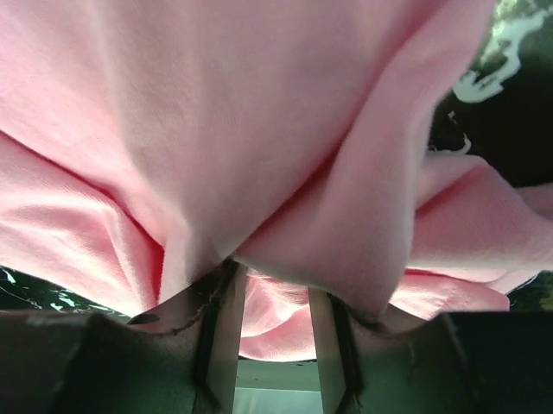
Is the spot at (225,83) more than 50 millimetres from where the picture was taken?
Yes.
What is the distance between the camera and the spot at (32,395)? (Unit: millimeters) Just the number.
30
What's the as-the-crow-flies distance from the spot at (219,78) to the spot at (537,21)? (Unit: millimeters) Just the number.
69
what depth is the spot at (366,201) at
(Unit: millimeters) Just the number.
88
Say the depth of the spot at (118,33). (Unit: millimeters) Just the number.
74
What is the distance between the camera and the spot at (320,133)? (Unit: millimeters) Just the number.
87
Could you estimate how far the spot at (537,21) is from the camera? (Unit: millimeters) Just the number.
70
